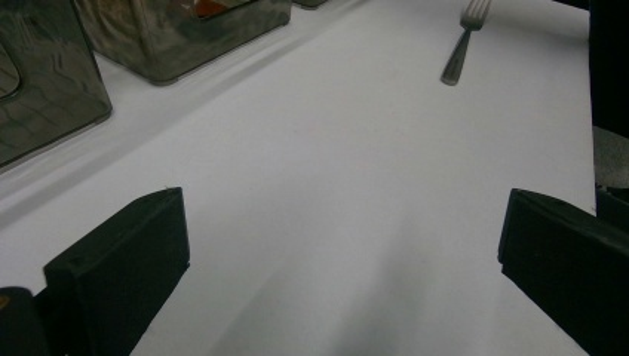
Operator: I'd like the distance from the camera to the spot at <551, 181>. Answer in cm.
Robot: 20.0
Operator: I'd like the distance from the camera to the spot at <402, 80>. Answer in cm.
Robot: 25.6
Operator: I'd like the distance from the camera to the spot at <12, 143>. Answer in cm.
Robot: 14.7
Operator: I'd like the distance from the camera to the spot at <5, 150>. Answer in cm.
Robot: 14.6
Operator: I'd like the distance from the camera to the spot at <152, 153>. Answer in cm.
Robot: 17.2
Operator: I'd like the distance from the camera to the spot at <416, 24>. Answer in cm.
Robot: 33.2
